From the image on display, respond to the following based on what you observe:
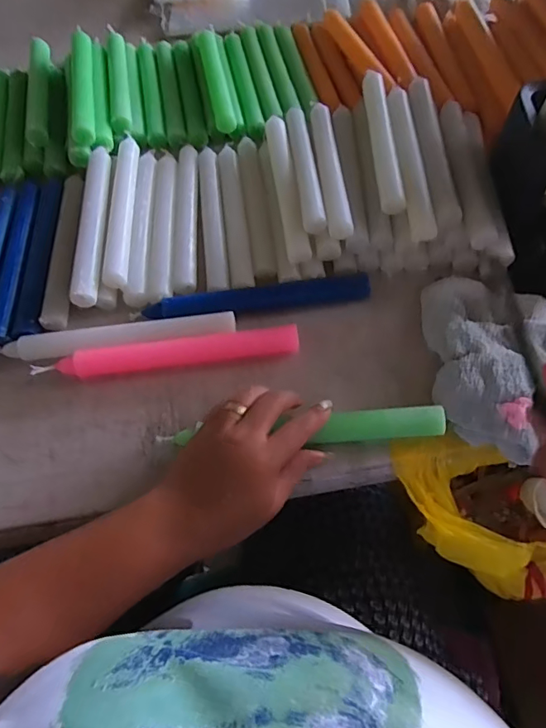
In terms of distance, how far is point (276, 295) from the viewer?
1.438 feet

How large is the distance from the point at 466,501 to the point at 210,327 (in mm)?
313

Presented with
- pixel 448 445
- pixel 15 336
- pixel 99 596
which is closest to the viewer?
pixel 99 596

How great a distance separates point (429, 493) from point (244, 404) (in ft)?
0.57

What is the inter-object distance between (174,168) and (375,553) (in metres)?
0.46

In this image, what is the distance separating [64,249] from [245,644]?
1.278ft

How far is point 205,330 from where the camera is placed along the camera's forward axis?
42.0 cm

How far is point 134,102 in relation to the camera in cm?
56.4

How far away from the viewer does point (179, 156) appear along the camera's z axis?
1.751 feet

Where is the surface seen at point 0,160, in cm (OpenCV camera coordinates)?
(-30.5, -22.8, 53.3)

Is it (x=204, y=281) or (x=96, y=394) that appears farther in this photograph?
(x=204, y=281)

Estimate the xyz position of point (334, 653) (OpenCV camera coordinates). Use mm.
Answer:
(31, 146, 241)

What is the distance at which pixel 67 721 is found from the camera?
7.87 inches

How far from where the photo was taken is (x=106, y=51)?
0.60 m

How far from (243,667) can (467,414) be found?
0.24 metres

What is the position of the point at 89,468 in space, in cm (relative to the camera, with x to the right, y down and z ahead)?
(-14.7, 8.4, 38.3)

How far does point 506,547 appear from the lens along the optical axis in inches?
15.74

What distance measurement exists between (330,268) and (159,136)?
0.878 feet

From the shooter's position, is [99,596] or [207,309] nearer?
[99,596]

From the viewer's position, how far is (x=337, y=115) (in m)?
0.52

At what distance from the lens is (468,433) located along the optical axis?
0.37 metres

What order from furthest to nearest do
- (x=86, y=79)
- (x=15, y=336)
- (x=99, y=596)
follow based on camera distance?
(x=86, y=79)
(x=15, y=336)
(x=99, y=596)

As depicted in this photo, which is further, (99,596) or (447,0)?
(447,0)
